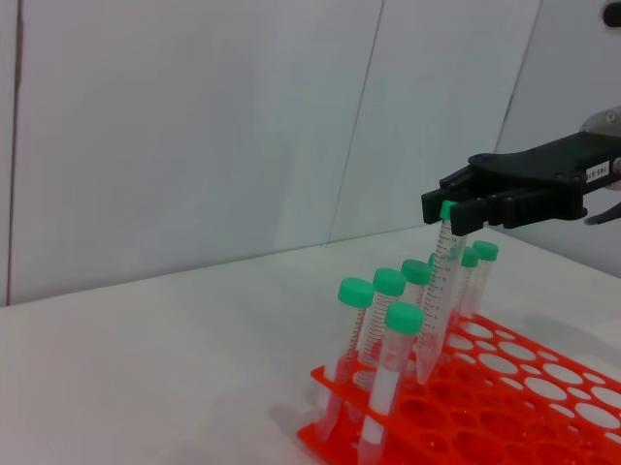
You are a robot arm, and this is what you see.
Prompt: Distance of the test tube @ (439, 295) from the lens? I need it in mm.
Response: 387 millimetres.

Prompt: Distance of the spot at pixel (49, 112) from the lens? I need it in mm.
Response: 458 millimetres.

Prompt: Distance of the spot at pixel (325, 272) from the lens? I need it in mm.
Response: 684 millimetres.

Prompt: Distance of the spot at pixel (30, 193) from the lens? I need it in mm.
Response: 473 millimetres.

Prompt: Distance of the spot at pixel (255, 281) from the lens? I need it in mm.
Response: 622 millimetres.

Prompt: Distance of the spot at pixel (17, 48) from the lens? I need it in mm.
Response: 426 millimetres.

Prompt: Please report the distance between the lens and the spot at pixel (155, 69). I need it in mm.
Response: 506 millimetres.

